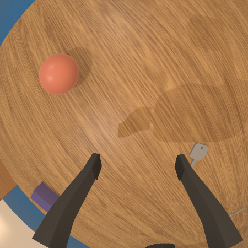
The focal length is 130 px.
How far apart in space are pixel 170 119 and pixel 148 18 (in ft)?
0.45

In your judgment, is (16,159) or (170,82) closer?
(170,82)

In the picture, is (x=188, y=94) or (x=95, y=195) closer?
(x=188, y=94)

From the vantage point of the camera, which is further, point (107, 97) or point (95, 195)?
point (95, 195)

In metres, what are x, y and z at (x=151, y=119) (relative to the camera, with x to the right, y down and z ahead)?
(0.034, -0.005, 0.156)

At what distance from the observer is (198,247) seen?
239mm

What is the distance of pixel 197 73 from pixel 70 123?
0.599ft

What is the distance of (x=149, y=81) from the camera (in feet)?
0.47

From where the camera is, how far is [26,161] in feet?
0.71

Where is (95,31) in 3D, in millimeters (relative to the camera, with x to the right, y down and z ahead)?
(-41, -121, 137)

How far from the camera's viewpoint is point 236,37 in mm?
104

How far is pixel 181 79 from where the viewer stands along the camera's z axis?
138 millimetres

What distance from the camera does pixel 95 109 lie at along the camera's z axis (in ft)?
0.54

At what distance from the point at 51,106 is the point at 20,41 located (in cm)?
15.8

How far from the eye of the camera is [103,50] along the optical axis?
0.14m

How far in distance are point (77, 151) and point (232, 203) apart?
339mm

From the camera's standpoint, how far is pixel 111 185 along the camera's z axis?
192 millimetres
